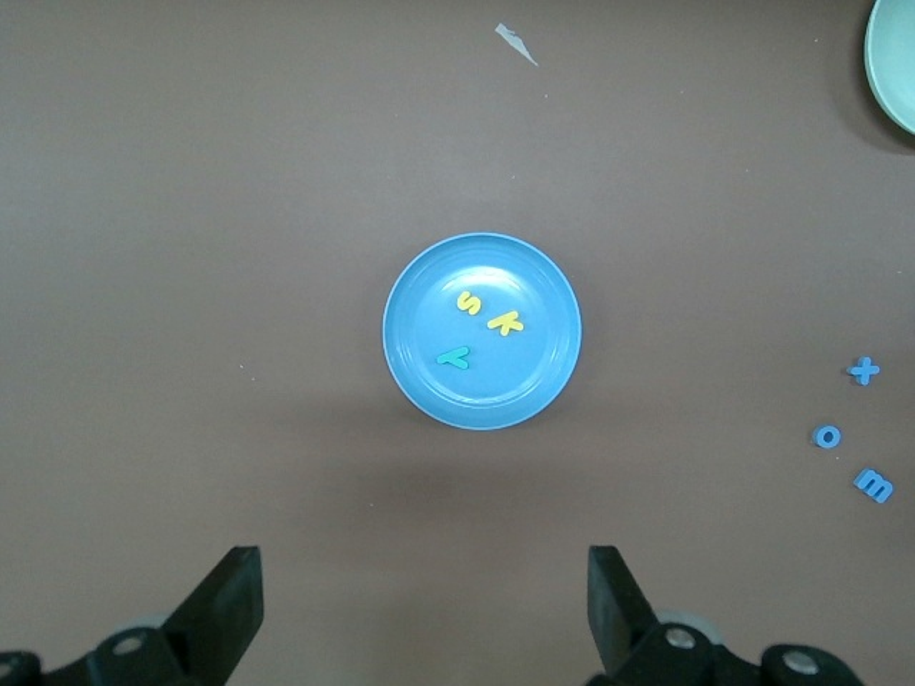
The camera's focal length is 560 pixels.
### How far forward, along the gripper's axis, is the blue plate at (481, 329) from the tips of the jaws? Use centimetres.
41.1 centimeters

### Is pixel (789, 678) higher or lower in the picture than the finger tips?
Lower

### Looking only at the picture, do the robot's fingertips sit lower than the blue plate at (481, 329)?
Yes

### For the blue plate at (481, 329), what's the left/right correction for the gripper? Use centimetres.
2.9 centimeters right

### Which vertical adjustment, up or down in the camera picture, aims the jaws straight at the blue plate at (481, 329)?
Up

